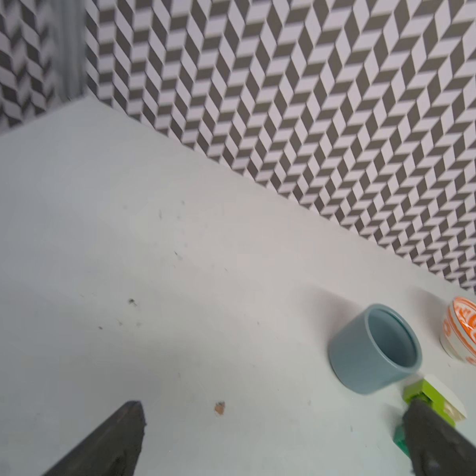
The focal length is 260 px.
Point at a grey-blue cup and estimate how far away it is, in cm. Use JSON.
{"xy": [375, 351], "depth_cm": 26.6}
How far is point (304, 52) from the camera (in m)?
0.40
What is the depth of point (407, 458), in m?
0.29
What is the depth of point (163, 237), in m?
0.33
